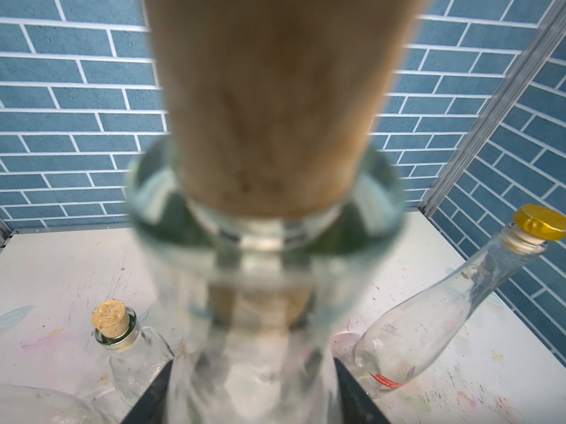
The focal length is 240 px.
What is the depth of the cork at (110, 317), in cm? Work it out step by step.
Actual size ≈ 2.7 cm
Edges: (104, 302), (118, 336)
Size in pixels = √((118 - 104)² + (336 - 302)²) = 37 px
Distance from the camera = focal length × actual size / size in pixels = 240 × 2.7 / 37 = 17.5 cm
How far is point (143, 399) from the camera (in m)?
0.072
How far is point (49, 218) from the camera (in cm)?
59.6
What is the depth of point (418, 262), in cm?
59.5
